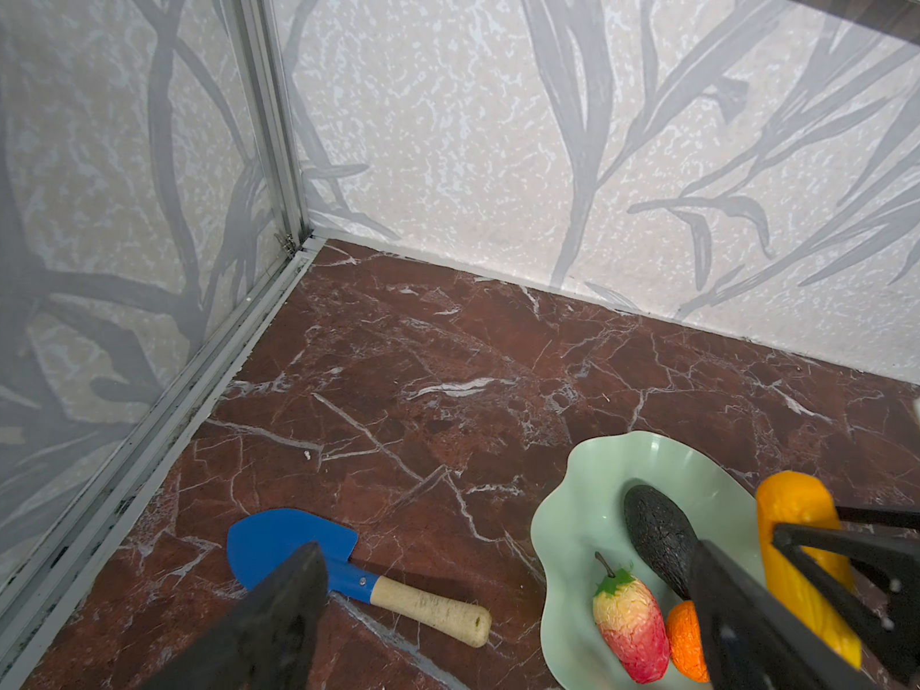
Could the fingertips reach the small orange at pixel (683, 628) only by traveling more than 40 cm in a straight line? Return JSON.
=> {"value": false}
In the camera image, which side of the avocado is the hand on: right or left? Return JSON.
=> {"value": "left"}
